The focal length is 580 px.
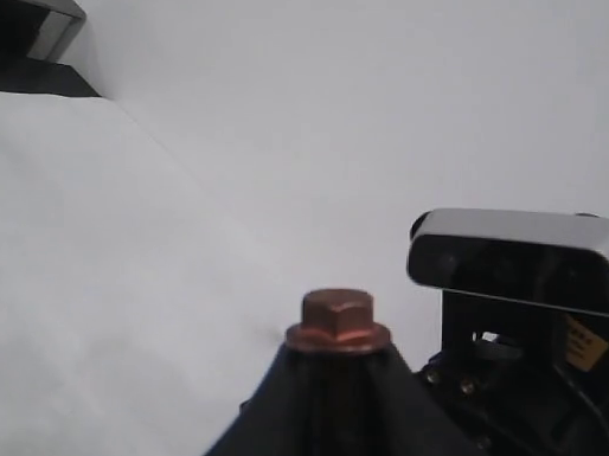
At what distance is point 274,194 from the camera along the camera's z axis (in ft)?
2.490

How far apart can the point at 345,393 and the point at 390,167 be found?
0.619 meters

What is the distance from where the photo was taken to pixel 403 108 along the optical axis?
68.9 centimetres

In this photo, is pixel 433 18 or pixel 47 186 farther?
pixel 433 18

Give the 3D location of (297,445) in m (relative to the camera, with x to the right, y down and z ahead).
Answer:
(-0.001, 0.031, 0.083)

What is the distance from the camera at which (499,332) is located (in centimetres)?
20.2

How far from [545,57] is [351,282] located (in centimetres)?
34.7

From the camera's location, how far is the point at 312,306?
108mm

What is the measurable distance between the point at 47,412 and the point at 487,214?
314 mm

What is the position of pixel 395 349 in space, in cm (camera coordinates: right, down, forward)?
(1.7, 2.3, 11.0)

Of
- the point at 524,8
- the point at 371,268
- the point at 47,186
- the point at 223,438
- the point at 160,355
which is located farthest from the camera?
the point at 371,268

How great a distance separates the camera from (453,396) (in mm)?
191

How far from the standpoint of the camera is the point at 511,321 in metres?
0.199

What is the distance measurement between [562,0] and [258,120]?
1.228 ft

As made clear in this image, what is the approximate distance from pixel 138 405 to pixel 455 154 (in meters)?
0.444

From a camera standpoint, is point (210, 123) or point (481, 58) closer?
point (481, 58)

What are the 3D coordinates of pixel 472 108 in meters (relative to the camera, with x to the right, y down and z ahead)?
(0.193, -0.138, 0.665)

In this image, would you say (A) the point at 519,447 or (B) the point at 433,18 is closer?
(A) the point at 519,447

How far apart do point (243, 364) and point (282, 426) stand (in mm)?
491

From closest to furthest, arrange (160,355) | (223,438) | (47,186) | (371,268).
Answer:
(223,438)
(160,355)
(47,186)
(371,268)

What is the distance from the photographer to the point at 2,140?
561 millimetres

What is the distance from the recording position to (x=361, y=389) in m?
0.102

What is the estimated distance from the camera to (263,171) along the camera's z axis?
29.87 inches
